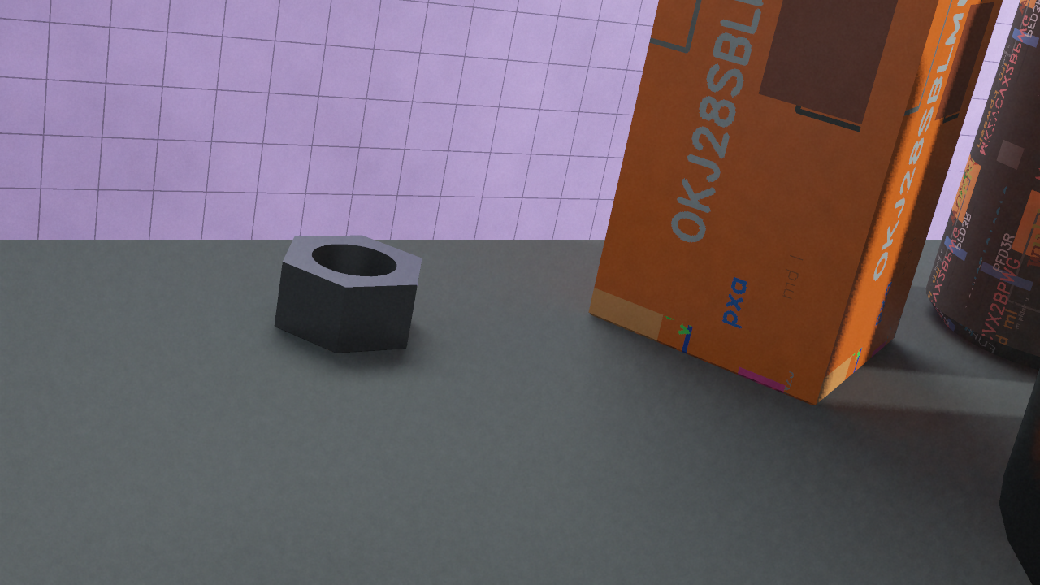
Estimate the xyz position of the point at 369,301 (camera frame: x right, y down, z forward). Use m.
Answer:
(-0.035, 0.002, 0.295)

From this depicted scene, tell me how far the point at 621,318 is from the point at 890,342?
0.088 metres

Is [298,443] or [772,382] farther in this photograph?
[772,382]

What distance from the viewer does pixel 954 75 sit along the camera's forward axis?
32.3 cm

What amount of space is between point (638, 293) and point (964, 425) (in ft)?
0.297

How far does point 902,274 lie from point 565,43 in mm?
439

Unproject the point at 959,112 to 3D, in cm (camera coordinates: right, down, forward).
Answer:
(11.9, -4.9, 34.3)

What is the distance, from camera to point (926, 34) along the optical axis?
28.6 centimetres

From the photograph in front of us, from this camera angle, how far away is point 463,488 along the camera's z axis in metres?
0.250

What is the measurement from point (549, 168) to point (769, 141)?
0.485 meters

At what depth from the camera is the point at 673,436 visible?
289 millimetres

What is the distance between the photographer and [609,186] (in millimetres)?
821

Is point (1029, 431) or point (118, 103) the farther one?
point (118, 103)

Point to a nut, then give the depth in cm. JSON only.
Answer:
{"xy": [347, 299], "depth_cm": 29.2}

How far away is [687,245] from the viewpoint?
0.329 meters

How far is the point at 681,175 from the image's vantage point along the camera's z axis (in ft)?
1.068

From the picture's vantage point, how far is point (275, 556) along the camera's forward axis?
0.217m

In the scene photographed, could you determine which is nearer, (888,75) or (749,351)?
(888,75)
